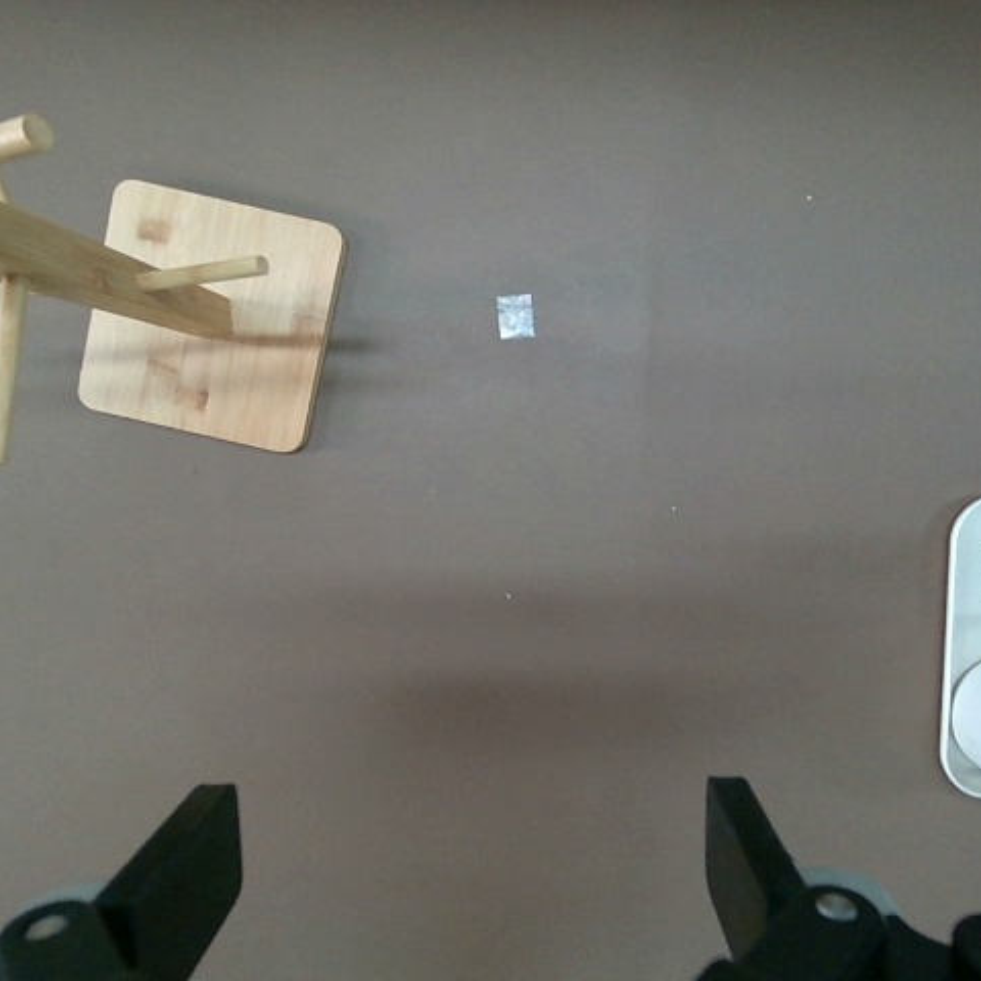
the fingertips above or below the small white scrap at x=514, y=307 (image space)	Below.
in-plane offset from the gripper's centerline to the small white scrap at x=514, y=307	Right: 0 cm, up: 16 cm.
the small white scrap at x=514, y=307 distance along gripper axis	40 cm.
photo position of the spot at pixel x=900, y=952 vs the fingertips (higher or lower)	Lower.
